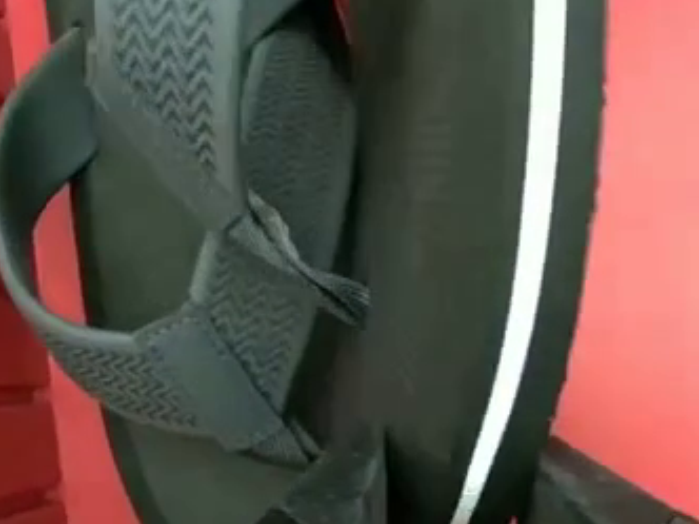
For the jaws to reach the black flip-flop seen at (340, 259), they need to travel 2.1 cm to the left, 1.9 cm up and 4.7 cm forward.
